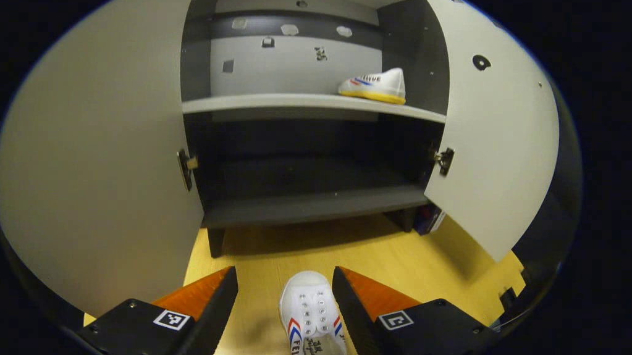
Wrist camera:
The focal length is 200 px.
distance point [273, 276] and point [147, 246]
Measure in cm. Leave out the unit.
27
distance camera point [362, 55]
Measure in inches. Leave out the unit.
18
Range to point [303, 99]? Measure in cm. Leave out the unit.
23
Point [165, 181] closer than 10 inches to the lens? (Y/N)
Y
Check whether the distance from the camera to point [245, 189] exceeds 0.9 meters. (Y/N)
N
